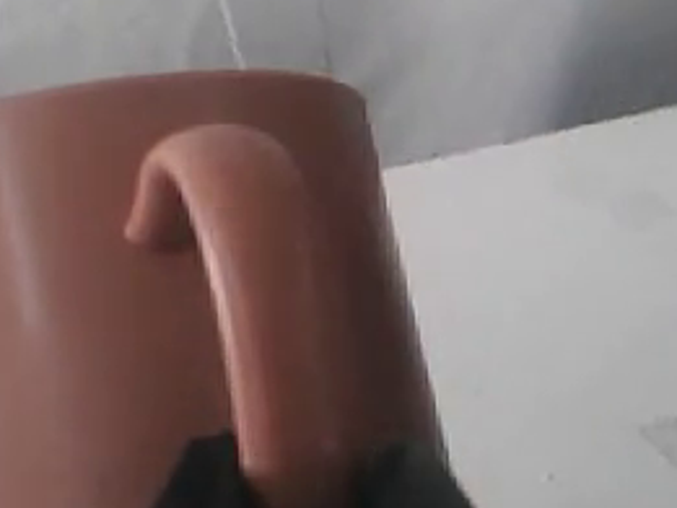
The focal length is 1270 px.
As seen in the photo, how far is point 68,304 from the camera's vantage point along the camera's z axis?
115 millimetres

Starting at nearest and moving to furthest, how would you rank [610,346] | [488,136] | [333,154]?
[333,154] → [610,346] → [488,136]

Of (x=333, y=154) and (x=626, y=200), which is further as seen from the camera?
(x=626, y=200)

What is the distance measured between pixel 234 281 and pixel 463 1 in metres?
0.651

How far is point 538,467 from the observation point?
52.7 centimetres

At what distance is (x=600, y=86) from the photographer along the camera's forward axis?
791 millimetres

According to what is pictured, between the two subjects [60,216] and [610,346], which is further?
[610,346]

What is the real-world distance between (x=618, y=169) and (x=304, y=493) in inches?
23.05

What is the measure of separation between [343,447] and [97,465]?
0.024 m

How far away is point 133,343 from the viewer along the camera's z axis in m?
0.116

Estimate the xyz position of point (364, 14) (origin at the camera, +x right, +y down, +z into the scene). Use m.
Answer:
(0.015, -0.138, 0.729)

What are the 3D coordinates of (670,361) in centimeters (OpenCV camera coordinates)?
(14.4, 4.6, 56.3)

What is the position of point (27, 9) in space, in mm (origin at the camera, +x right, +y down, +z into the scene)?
(-169, -133, 684)

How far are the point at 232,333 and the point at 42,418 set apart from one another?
0.021 metres

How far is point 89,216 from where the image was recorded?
0.116 meters

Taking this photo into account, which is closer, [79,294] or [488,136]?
[79,294]

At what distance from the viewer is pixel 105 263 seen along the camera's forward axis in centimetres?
11.6

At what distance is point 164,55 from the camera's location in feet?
2.363

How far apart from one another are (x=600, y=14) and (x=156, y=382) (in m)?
0.680

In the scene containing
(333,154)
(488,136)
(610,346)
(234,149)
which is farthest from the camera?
(488,136)

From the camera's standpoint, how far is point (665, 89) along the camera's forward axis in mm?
800

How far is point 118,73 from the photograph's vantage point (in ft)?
2.369
